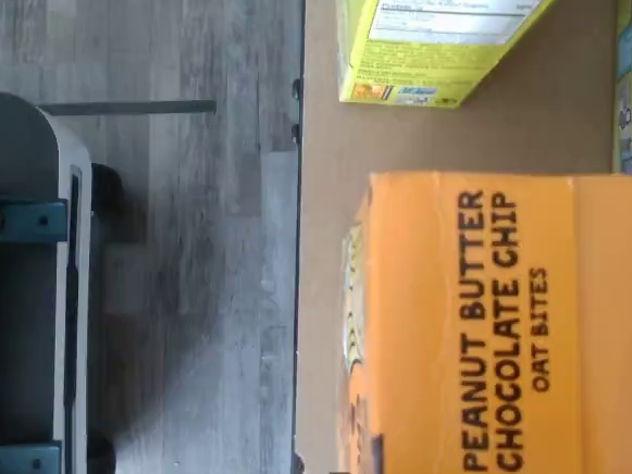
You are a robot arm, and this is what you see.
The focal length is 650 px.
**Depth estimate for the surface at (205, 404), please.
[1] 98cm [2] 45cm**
1

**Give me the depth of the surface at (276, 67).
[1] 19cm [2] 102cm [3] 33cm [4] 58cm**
2

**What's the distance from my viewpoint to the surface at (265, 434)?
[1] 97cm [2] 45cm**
1

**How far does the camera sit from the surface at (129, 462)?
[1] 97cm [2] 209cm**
1

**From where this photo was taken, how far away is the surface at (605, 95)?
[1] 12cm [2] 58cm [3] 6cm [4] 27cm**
4

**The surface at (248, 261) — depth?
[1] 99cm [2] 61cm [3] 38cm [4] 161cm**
1

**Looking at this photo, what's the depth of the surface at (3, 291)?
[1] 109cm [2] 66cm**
2

